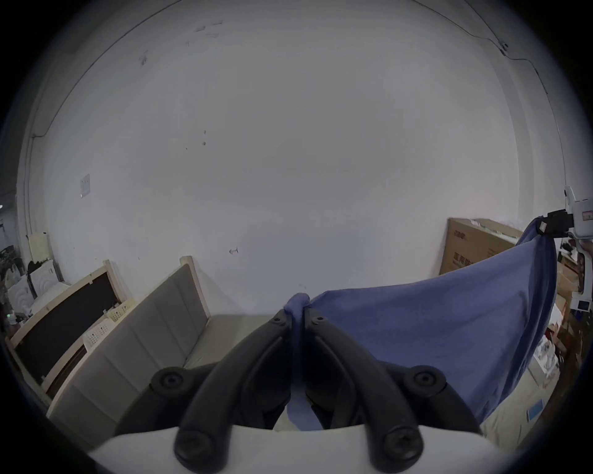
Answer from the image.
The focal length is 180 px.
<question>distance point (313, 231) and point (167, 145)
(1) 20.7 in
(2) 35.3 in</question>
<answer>(2)</answer>
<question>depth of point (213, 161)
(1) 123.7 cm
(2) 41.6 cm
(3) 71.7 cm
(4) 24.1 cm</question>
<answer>(3)</answer>
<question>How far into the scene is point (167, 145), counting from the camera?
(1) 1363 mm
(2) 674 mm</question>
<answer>(2)</answer>
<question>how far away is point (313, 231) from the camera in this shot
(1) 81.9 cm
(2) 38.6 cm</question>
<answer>(1)</answer>
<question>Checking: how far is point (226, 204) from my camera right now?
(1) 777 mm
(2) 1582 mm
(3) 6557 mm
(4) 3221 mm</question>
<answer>(1)</answer>
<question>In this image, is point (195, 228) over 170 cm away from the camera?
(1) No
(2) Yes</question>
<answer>(1)</answer>
